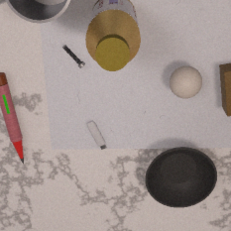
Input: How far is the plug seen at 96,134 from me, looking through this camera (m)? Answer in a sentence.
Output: From the viewpoint of this photo, the plug seen at 96,134 is 0.576 m away.
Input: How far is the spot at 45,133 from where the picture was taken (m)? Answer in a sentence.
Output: Seen from the camera, the spot at 45,133 lies at a depth of 0.583 m.
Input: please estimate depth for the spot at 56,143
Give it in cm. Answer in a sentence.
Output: The spot at 56,143 sits 58.9 cm from the camera.
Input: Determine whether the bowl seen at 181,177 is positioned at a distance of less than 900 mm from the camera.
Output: yes
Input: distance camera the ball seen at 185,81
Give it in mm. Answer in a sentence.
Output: The ball seen at 185,81 is at a depth of 512 mm.
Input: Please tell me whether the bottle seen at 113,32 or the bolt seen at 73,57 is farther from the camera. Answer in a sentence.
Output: Comparing the bolt seen at 73,57 and the bottle seen at 113,32, the more distant object is the bolt.
